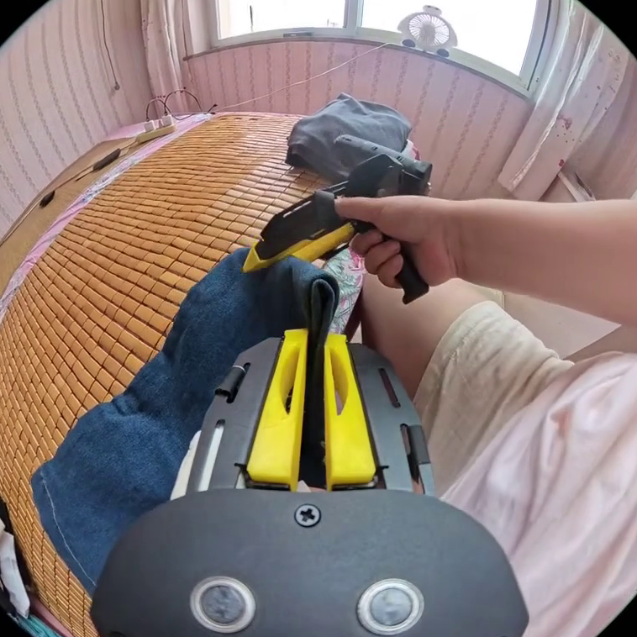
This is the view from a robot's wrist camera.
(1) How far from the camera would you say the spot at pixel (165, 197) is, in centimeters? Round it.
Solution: 64 cm
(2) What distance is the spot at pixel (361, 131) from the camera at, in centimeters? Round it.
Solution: 60 cm
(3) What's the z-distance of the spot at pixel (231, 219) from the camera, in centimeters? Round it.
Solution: 58 cm
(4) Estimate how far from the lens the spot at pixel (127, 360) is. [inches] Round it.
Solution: 15 in
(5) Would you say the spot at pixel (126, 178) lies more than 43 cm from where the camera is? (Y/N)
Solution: Y
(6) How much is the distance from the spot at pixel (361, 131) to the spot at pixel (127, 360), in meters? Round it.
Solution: 0.87 m
